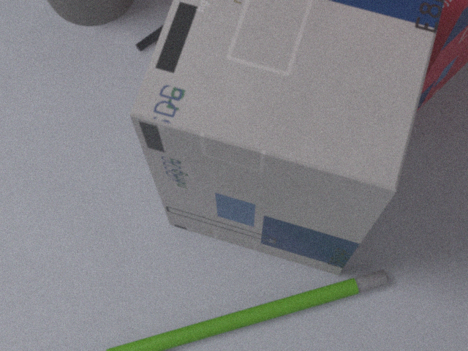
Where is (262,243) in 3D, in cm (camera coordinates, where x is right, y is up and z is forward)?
(1.2, -2.9, 31.8)

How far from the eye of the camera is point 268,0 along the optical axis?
0.225 m

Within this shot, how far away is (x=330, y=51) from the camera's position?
0.220 metres

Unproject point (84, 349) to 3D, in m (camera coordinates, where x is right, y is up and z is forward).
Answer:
(-0.065, -0.075, 0.324)

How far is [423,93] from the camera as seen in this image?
0.325 meters

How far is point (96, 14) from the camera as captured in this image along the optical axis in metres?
0.359

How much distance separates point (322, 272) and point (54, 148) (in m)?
0.137

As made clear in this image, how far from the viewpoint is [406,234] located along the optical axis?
33.8 centimetres

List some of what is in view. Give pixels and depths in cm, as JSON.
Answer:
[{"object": "box", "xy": [284, 118], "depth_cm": 21.4}]

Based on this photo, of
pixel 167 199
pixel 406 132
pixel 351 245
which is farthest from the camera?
pixel 167 199

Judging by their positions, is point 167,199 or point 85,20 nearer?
point 167,199

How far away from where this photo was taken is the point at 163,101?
0.708 feet

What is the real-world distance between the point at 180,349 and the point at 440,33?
0.554 ft

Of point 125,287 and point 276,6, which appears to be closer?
point 276,6

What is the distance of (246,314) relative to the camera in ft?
1.052

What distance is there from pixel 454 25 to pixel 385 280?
0.120m

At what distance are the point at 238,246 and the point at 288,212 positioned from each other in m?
0.081

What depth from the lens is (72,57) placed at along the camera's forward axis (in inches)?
14.43
